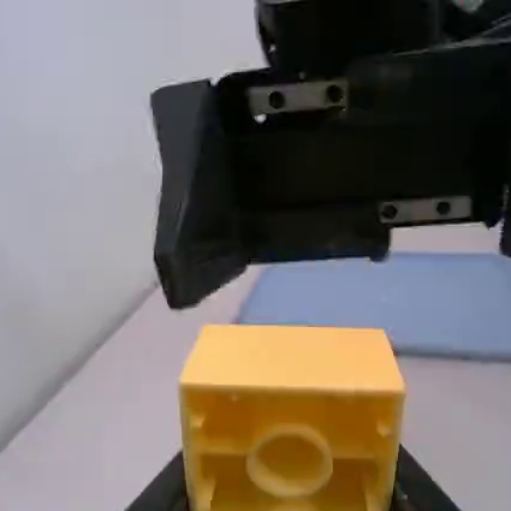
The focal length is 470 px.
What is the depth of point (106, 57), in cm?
61.8
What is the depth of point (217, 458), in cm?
7.8
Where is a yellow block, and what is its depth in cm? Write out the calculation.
Position in the image: (292, 409)
Edge pixels: (184, 451), (397, 451)
Apparent size = 397 - 184 = 213 px
Actual size ≈ 3.4 cm
Distance = focal length × actual size / apparent size = 470 × 3.4 / 213 = 7.5 cm
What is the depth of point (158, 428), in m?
0.47
